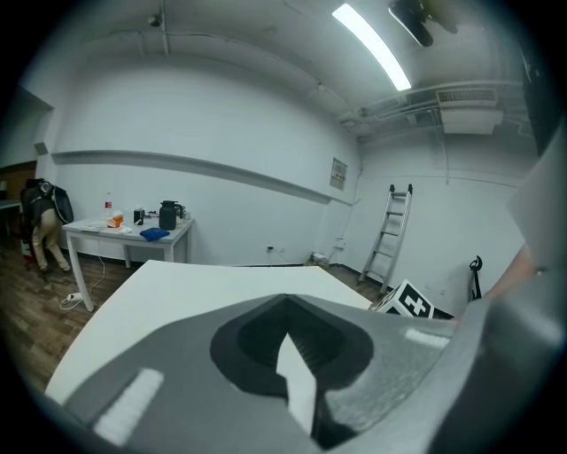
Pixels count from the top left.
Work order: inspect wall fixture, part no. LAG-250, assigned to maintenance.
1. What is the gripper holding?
The gripper doesn't appear to be holding any object.
2. Is the ladder at pixel (x=389, y=232) at a shallower depth than pixel (x=353, y=165)? Yes or no?
yes
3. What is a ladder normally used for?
It is used for climbing up to reach high places.
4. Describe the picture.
A wide-angle view from a gripper shows a white-walled room with a white table in front, another table with items on it, a leaning ladder, and a person bending over at the left.
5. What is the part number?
The part number is LAG-250.
